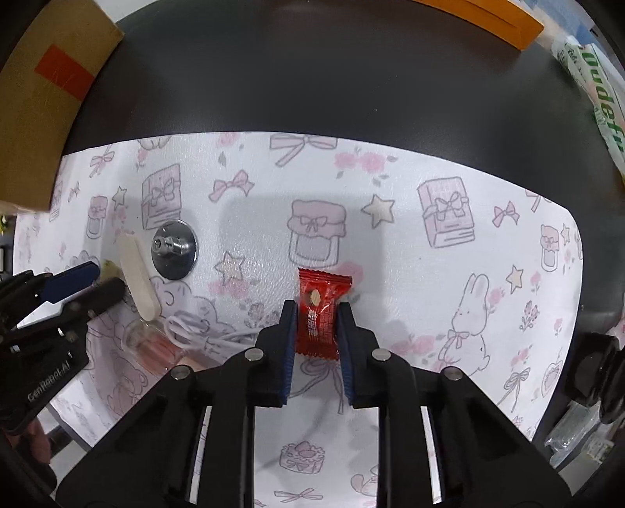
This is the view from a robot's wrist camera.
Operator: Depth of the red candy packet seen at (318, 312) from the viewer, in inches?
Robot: About 4.7 in.
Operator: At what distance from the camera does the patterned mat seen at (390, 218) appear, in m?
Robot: About 0.129 m.
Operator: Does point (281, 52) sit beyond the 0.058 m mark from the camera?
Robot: Yes.
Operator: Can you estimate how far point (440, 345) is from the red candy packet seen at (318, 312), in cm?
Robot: About 7.9 cm.
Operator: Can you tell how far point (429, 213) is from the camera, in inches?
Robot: About 5.1 in.
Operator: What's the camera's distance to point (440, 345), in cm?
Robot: About 12.3 cm.
